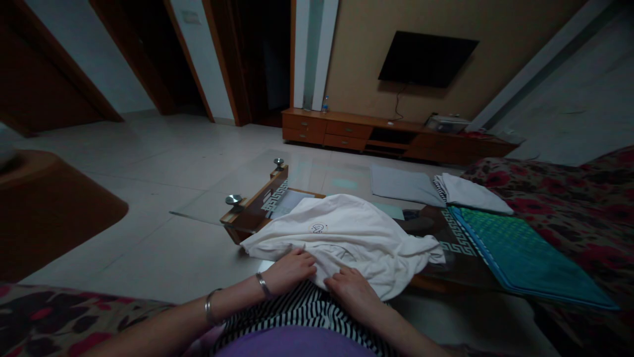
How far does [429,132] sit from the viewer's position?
1.784 meters

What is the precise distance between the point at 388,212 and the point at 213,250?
82.5 centimetres

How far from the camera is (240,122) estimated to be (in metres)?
2.413

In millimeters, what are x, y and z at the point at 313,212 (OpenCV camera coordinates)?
(-16, 112, 461)

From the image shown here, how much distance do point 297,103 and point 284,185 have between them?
187.9 centimetres

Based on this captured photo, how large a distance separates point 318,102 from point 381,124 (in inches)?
33.31

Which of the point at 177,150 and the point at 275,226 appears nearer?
the point at 275,226

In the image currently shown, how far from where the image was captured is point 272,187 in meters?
0.846

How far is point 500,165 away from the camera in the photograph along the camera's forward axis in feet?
3.052

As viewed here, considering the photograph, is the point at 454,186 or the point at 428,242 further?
the point at 454,186

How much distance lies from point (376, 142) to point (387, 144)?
12.4 centimetres

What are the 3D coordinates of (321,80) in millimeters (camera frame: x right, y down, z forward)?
(24, -1511, 1708)

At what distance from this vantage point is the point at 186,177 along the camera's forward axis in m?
1.266

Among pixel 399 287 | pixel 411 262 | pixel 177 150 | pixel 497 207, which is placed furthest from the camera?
pixel 177 150

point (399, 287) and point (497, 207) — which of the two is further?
point (497, 207)

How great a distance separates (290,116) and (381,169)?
1.413m

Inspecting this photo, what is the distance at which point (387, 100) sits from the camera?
5.910ft

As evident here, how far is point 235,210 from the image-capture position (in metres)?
0.584

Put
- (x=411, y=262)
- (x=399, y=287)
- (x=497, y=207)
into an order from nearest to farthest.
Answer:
1. (x=399, y=287)
2. (x=411, y=262)
3. (x=497, y=207)

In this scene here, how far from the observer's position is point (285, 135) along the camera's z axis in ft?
6.128

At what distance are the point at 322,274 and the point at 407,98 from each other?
7.579ft

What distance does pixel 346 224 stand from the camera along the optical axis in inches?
17.70

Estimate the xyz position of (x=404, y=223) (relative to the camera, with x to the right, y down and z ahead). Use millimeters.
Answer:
(459, 284, 835)
